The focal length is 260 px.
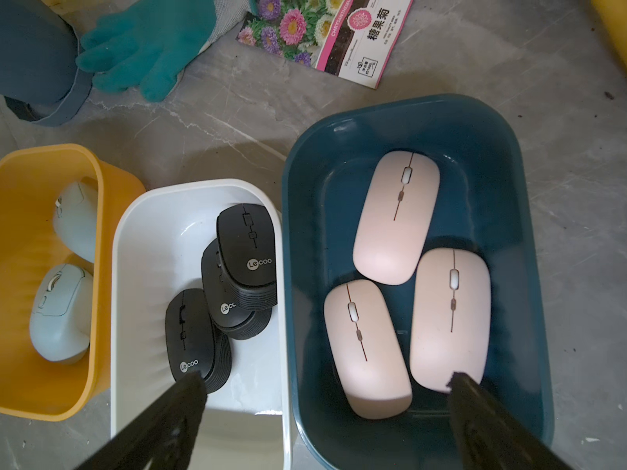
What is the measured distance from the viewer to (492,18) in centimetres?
24.2

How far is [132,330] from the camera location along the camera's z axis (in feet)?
0.815

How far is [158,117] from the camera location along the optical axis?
32.2 centimetres

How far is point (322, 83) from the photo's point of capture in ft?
0.913

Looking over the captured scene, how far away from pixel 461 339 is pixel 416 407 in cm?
7.2

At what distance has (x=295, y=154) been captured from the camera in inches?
8.12

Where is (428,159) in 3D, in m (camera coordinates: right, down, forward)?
(0.101, -0.062, 0.230)

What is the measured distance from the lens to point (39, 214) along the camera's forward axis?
328 mm

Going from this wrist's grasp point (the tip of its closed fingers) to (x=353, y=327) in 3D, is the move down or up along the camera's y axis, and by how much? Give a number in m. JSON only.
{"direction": "down", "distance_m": 0.022}

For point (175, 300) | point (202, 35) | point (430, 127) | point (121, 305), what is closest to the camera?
point (430, 127)

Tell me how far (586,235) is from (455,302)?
119mm

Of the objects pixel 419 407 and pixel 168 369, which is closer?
pixel 419 407

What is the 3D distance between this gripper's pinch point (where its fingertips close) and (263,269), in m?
0.139

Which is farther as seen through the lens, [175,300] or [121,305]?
[175,300]

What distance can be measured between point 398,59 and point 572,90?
0.149 m

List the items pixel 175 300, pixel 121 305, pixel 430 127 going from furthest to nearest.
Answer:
pixel 175 300 → pixel 121 305 → pixel 430 127

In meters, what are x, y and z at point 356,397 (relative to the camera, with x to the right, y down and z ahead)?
(0.036, 0.128, 0.223)

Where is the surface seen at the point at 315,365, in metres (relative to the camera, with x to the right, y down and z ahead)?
(0.002, 0.104, 0.226)

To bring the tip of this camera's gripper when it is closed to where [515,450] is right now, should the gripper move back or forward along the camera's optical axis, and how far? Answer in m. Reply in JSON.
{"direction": "back", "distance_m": 0.034}

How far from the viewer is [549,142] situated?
0.729 ft

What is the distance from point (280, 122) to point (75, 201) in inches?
9.65

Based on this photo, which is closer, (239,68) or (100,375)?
(100,375)

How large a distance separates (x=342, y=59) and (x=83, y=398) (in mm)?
387

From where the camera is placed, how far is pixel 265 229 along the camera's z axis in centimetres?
24.3

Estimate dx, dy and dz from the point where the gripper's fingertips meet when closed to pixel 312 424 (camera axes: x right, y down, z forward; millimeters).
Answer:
(-2, 80, 100)

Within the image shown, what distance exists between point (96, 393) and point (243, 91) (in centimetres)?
31.8

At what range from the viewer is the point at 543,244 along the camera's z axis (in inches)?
8.57
